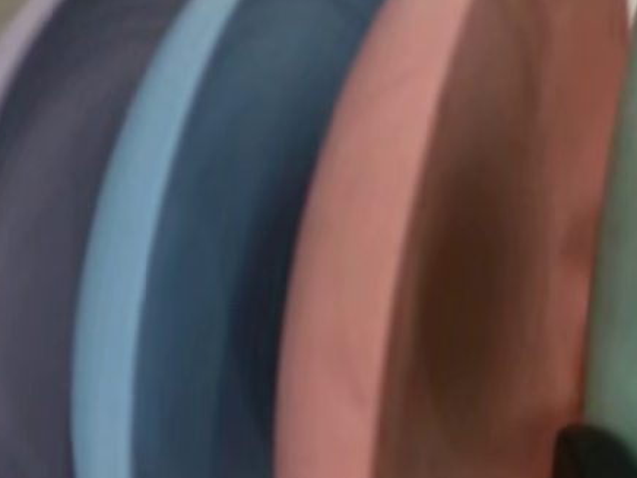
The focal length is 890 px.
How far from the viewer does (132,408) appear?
0.460 ft

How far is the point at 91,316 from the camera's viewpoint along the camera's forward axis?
5.71 inches

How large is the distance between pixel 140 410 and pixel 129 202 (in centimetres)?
3.4

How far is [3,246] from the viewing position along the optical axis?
0.545 ft

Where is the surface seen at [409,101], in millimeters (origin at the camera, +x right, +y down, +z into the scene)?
(14, -21, 137)

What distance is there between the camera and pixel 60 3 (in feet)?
0.56

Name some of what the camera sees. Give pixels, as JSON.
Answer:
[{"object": "pink plate", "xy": [450, 294]}]

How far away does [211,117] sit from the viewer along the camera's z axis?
0.514 ft

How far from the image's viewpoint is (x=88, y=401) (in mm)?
143

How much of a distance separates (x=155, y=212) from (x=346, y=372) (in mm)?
42

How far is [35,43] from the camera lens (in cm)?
16.7

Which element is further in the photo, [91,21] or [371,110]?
[91,21]

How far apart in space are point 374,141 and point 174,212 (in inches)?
1.41

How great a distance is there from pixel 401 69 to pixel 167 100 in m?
0.04

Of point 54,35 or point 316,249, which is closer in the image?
point 316,249

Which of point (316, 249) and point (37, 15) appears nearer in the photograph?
point (316, 249)

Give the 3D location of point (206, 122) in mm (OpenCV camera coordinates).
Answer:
(-19, -20, 156)

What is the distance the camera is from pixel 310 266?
13.6cm
